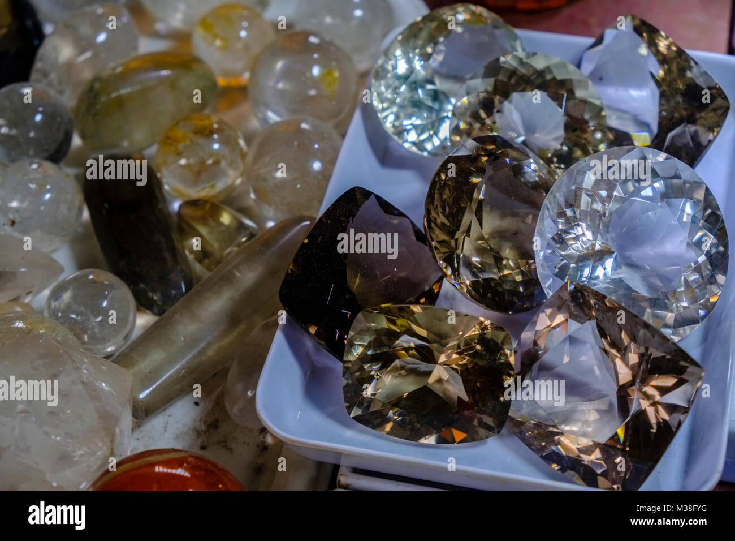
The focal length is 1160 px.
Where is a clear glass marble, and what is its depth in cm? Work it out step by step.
Location: (289, 168)
Edge pixels: (259, 224), (319, 121)
Size in the image = √((319 - 259)² + (224 - 121)²) = 119 px
True size ≈ 2.2 cm
Distance = focal length · true size / size in the image = 1160 · 2.2 / 119 = 21.4 cm
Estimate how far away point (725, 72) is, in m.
0.21
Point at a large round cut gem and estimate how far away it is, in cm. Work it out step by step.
Location: (636, 236)
Edge pixels: (552, 188), (721, 286)
Size in the image = √((721 - 552)² + (286 - 188)²) = 195 px
True size ≈ 3.0 cm
Distance = focal length · true size / size in the image = 1160 · 3.0 / 195 = 17.8 cm
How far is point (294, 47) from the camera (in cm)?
22.9
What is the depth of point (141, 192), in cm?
21.4
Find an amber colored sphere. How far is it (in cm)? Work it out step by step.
Location: (168, 472)
Edge pixels: (93, 482), (234, 475)
Size in the image = √((234 - 93)² + (482 - 475)²) = 141 px
True size ≈ 2.0 cm
Distance = focal length · true size / size in the image = 1160 · 2.0 / 141 = 16.5 cm
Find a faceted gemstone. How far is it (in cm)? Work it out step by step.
Location: (599, 389)
Edge pixels: (559, 288), (639, 486)
Size in the image = √((639 - 559)² + (486 - 288)²) = 214 px
True size ≈ 3.1 cm
Distance = focal length · true size / size in the image = 1160 · 3.1 / 214 = 16.8 cm
